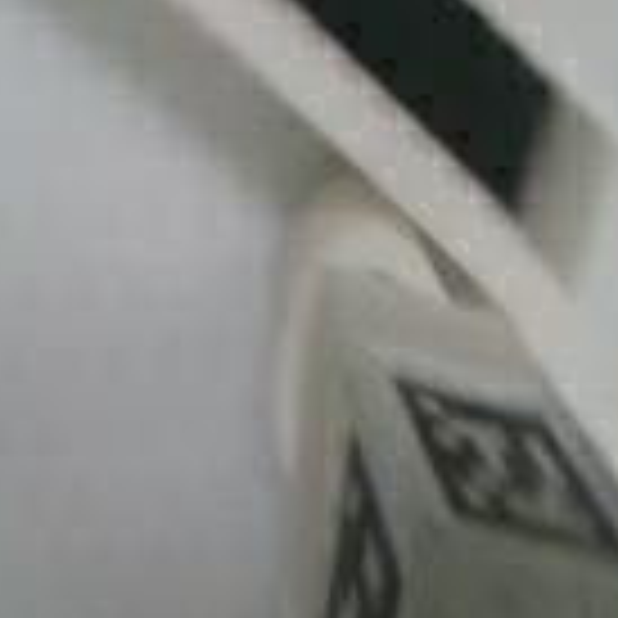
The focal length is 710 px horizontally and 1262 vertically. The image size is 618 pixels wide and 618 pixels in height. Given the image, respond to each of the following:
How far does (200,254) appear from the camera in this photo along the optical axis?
0.470 feet

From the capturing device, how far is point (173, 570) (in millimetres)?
155

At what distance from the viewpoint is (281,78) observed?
0.449 ft

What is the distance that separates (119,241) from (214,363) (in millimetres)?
23

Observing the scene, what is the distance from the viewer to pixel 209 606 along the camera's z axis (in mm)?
157

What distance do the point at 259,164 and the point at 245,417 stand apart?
30mm

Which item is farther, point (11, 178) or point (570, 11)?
point (11, 178)

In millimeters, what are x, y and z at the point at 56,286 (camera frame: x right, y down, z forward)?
(-50, -2, 144)

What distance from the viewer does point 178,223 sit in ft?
0.467

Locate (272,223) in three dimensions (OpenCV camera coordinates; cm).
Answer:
(-0.7, -1.0, 14.3)

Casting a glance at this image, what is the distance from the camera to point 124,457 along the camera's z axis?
0.150 meters

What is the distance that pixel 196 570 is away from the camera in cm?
15.5

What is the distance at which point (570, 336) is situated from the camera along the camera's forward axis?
120 mm

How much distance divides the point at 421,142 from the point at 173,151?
0.050 meters

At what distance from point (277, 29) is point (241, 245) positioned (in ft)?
0.082

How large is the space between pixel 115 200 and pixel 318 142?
0.040 metres

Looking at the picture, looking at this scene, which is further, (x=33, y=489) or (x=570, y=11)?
(x=33, y=489)

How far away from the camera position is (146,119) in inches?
5.46

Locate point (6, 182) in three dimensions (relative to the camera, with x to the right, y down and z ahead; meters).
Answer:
(-0.058, -0.014, 0.140)
